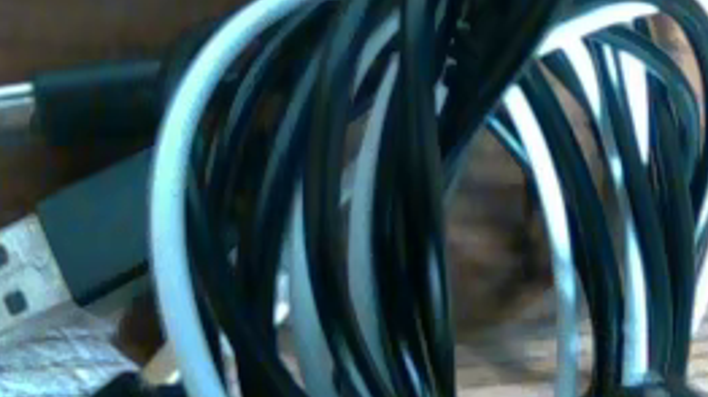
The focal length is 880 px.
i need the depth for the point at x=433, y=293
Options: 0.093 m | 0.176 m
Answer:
0.093 m
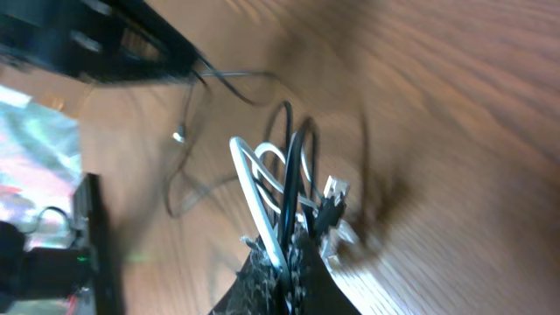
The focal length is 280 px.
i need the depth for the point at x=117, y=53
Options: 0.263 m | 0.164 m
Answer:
0.164 m
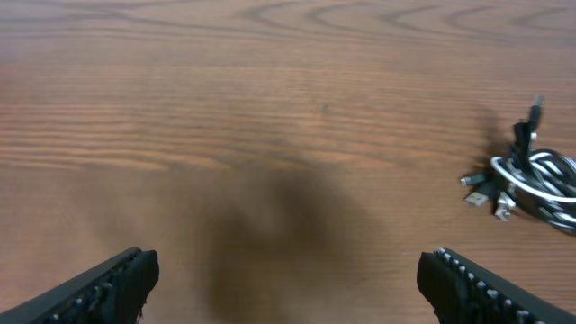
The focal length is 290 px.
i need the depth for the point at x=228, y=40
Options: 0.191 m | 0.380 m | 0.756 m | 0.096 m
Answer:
0.380 m
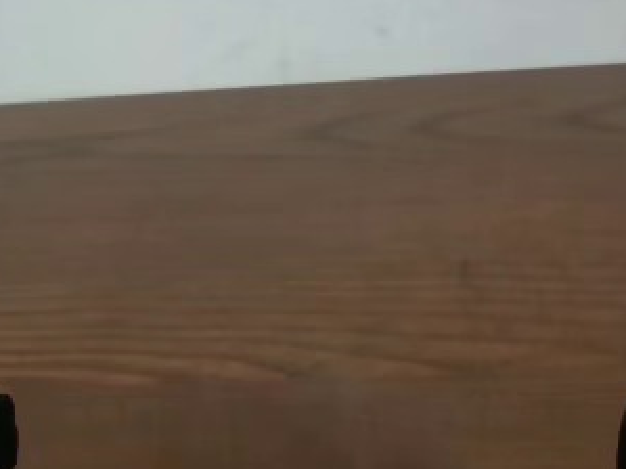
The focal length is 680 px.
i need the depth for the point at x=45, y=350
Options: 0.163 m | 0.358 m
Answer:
0.358 m
